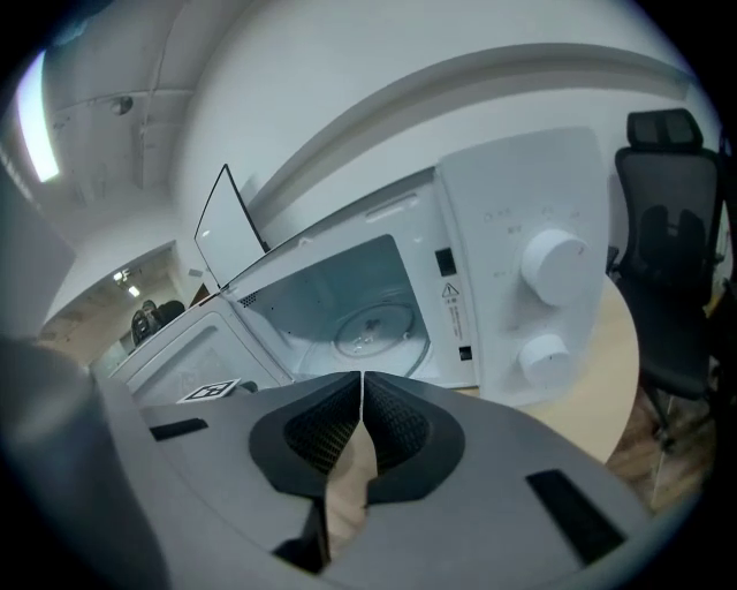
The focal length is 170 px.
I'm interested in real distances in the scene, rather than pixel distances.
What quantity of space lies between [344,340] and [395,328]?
4.45 inches

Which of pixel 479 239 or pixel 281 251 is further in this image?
pixel 281 251

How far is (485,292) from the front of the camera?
0.303 ft

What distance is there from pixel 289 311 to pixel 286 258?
238 millimetres

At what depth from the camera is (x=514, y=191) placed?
0.201 ft

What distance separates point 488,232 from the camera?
7.6 cm

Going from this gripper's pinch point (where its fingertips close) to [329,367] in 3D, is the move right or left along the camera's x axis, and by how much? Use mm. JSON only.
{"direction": "left", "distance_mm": 62}

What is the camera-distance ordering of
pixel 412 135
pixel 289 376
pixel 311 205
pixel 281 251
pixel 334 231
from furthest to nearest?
pixel 311 205 → pixel 412 135 → pixel 289 376 → pixel 281 251 → pixel 334 231

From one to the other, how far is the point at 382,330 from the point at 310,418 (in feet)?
0.918

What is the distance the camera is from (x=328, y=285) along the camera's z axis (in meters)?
0.491

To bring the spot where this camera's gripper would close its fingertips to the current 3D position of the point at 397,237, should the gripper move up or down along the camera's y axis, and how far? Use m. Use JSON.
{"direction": "up", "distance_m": 0.092}

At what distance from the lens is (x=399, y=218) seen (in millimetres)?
118

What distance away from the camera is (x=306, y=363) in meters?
0.329

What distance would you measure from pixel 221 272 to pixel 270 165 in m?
1.187

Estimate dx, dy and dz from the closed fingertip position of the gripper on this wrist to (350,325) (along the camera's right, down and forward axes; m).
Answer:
(-0.034, 0.029, 0.297)

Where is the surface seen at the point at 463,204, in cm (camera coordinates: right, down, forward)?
(4.7, -4.2, 7.4)

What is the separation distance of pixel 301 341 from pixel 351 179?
84.5 cm

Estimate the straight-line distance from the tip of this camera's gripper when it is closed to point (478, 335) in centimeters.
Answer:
9.1

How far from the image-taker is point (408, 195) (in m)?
0.108

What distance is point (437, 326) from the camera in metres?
0.155

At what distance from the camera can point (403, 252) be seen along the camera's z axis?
0.130 meters

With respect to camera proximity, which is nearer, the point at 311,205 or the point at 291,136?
the point at 291,136

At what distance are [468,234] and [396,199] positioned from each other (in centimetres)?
5.6

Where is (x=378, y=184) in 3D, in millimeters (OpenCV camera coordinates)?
(51, -530, 792)

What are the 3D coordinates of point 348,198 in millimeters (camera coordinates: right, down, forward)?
(-109, -509, 894)

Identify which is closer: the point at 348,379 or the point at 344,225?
the point at 348,379

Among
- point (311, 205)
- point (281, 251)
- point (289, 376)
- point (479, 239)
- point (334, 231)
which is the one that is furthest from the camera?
point (311, 205)
